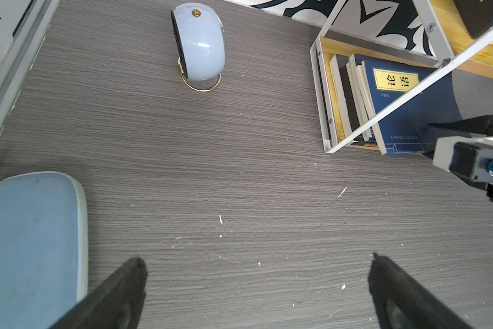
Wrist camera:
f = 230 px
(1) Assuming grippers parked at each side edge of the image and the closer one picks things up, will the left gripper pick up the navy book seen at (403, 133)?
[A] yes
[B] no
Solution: [B]
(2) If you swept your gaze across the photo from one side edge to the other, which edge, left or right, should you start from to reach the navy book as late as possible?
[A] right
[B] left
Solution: [B]
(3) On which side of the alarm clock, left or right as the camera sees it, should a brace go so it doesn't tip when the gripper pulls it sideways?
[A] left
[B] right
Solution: [B]
